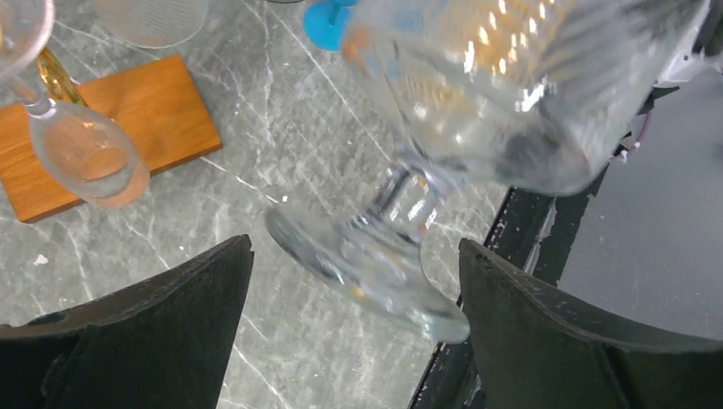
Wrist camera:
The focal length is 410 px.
<question>What's the z-distance of the spot at pixel [136, 225] from the camera? Report lengths in centimeters. Answer in a sentence.</question>
<answer>By my estimate, the spot at pixel [136, 225] is 46.0 cm from the camera.</answer>
<question>Which has the larger distance to the camera, the spot at pixel [260, 86] or the spot at pixel [54, 209]? Answer in a sentence.</question>
<answer>Of the pair the spot at pixel [260, 86] and the spot at pixel [54, 209], the one farther out is the spot at pixel [260, 86].</answer>
<question>distance between the spot at pixel [54, 209] and the spot at pixel [449, 353]? Report lengths in centimeters. Answer in a sentence.</question>
<answer>Between the spot at pixel [54, 209] and the spot at pixel [449, 353], the distance is 47.2 cm.</answer>
<question>Less than 95 cm between the lens and the spot at pixel [196, 204]?</question>
<answer>Yes.</answer>
<question>What is the distance between the spot at pixel [196, 204] and the spot at pixel [136, 225], measured point to point? Report lengths in centimeters. Answer in a sentence.</question>
<answer>In the real scene, the spot at pixel [196, 204] and the spot at pixel [136, 225] are separated by 6.6 cm, point to point.</answer>
<question>Judge whether the spot at pixel [0, 108] lies more than 70 cm away from the camera.</question>
<answer>No.</answer>
<question>Say the depth of the spot at pixel [426, 359]. Report lengths in centimeters. Answer in a sentence.</question>
<answer>By my estimate, the spot at pixel [426, 359] is 50.9 cm from the camera.</answer>
<question>Depth reading at the spot at pixel [449, 353]? Report lengths in centimeters. Answer in a sentence.</question>
<answer>The spot at pixel [449, 353] appears at a camera distance of 51.6 cm.</answer>
